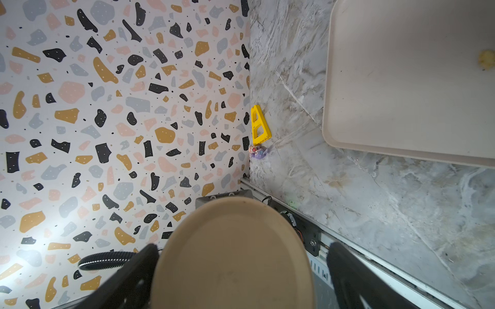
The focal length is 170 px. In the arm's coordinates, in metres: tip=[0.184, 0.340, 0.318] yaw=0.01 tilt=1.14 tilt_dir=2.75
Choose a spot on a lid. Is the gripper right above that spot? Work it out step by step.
Lid: pixel (233, 254)
Where the gripper would land: (245, 252)
Error right in the image ≈ 0.000 m
Error up in the image ≈ 0.000 m
Image right, in the arm's axes = (cos(yaw), sin(yaw)) = (cos(0.01), sin(0.01)) = (1.000, 0.010)
Image up, in the arm's axes = (-sin(yaw), cos(yaw)) = (-0.010, 1.000)
Move = error right × image right + error up × image up = 0.000 × (1.000, 0.010) + 0.000 × (-0.010, 1.000) = (0.000, 0.000) m
New position = tip + move = (0.184, 0.340) + (0.000, 0.000) = (0.184, 0.340) m
Length of the move = √(0.000² + 0.000²) = 0.000 m
Lined up (within 0.02 m)? 0.000 < 0.02, so yes
